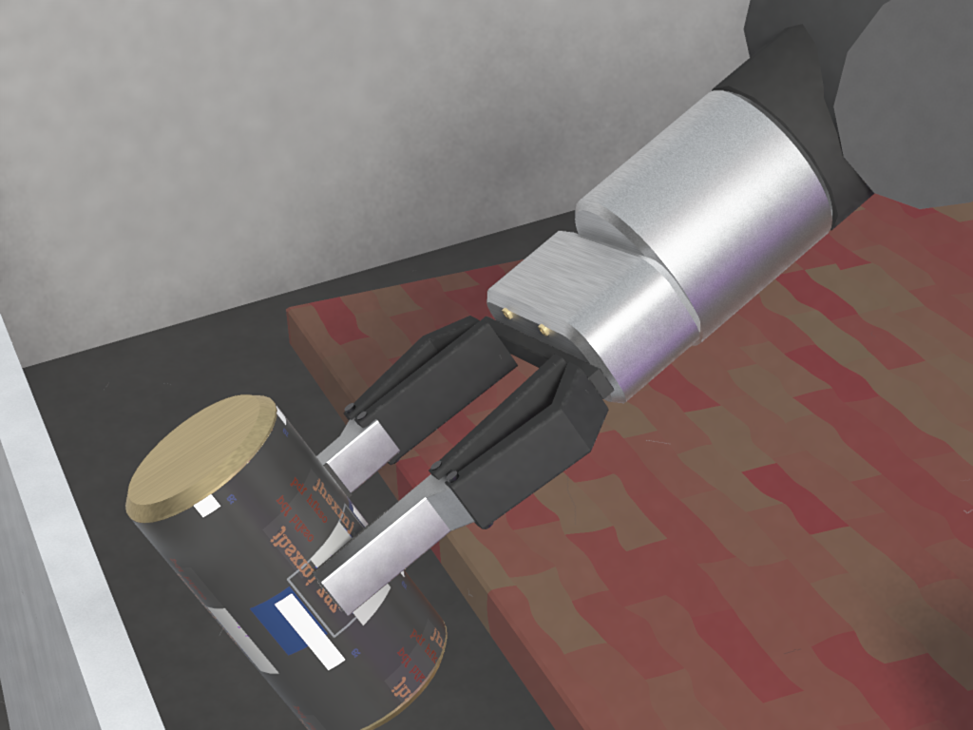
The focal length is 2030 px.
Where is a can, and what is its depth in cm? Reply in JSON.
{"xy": [263, 556], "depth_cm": 71.7}
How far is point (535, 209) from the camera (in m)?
3.71
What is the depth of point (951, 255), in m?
1.41
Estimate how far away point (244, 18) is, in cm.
327.0
